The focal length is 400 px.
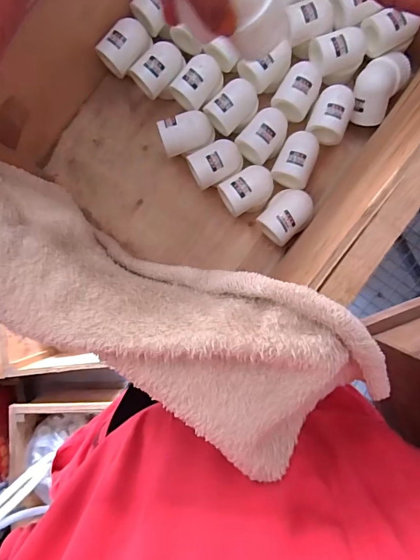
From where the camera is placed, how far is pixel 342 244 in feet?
0.561

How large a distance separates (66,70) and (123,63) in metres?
0.055

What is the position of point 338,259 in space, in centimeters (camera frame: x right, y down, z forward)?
(5.5, -0.9, 17.0)

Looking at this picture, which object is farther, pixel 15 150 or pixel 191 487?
pixel 15 150

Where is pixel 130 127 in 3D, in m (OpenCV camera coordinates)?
(-0.088, -0.169, 0.439)

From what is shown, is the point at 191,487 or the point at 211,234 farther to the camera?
the point at 211,234

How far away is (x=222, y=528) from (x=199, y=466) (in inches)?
1.37

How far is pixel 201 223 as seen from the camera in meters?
0.427

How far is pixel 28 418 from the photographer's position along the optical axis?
1148 mm

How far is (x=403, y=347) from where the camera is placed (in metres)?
0.417

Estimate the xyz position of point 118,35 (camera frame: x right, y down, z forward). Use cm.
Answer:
(-8.8, -23.5, 38.0)

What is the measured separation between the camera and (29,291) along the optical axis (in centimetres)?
16.9

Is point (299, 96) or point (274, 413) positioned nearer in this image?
point (274, 413)

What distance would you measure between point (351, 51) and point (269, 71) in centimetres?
7.9

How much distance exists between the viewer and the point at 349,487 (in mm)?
202

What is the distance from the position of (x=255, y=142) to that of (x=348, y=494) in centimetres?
29.7

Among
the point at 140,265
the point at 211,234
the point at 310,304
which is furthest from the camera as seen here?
the point at 211,234

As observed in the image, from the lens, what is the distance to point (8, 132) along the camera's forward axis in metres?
0.356

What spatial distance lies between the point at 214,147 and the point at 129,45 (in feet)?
0.430

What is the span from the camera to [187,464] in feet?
0.643

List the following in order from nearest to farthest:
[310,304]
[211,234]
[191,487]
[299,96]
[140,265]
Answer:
[310,304] < [191,487] < [140,265] < [299,96] < [211,234]

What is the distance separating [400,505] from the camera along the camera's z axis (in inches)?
7.57

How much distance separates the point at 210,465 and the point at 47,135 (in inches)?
14.47
